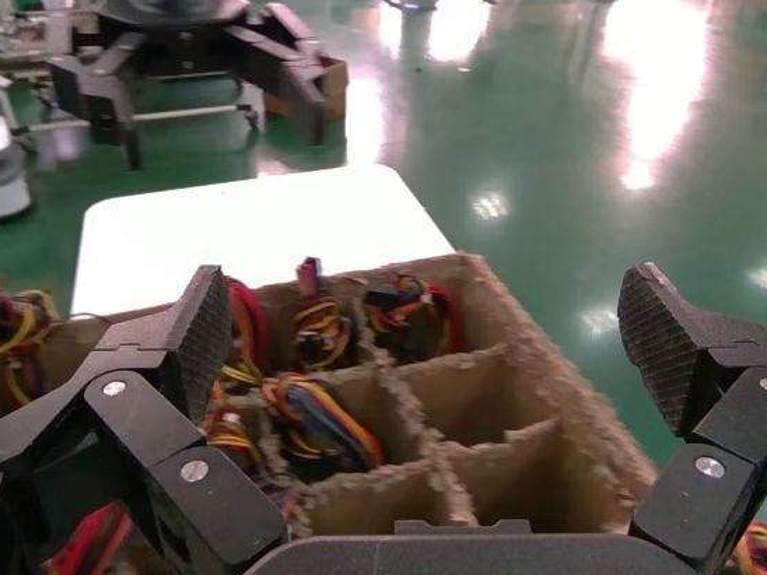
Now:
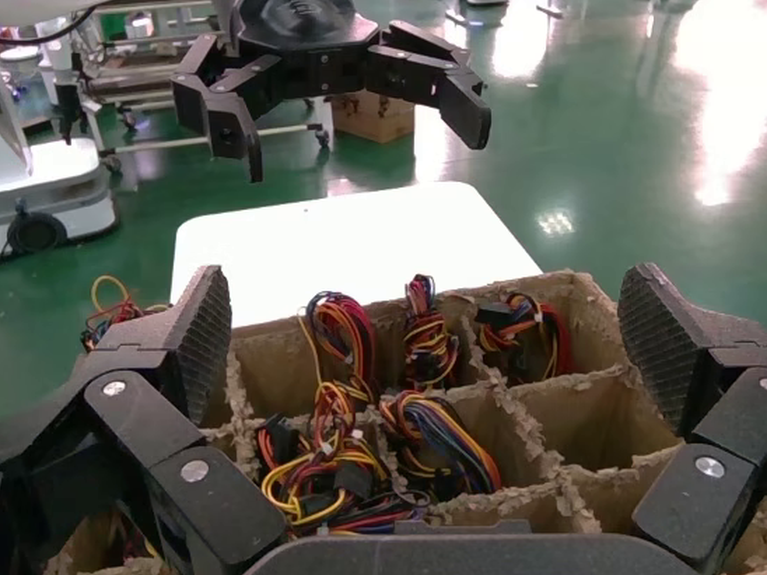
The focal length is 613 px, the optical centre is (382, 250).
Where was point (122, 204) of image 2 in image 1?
[38, 186]
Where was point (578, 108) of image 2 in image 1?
[509, 93]
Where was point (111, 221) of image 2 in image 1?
[25, 204]
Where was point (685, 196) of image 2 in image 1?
[607, 180]
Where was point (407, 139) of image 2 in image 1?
[339, 121]
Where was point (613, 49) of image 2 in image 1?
[545, 36]
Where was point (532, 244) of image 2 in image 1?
[459, 227]
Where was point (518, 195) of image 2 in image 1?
[447, 178]
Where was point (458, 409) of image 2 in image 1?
[341, 390]
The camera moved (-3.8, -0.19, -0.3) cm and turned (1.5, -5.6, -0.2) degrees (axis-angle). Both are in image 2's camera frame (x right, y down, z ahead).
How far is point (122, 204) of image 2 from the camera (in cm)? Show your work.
Match in image 1: (38, 186)
Lens distortion: small
Without the rotation = (38, 186) rotated by (-1.5, 5.6, 0.2) degrees = (114, 204)
Parallax in x = 114 - 122 = -8 px, too small to triangulate
Depth ≈ 270.4 cm
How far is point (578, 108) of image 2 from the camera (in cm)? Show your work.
Match in image 1: (509, 93)
Lens distortion: small
Without the rotation = (509, 93) rotated by (-1.5, 5.6, 0.2) degrees = (572, 107)
Parallax in x = 572 - 578 = -6 px, too small to triangulate
Depth ≈ 355.1 cm
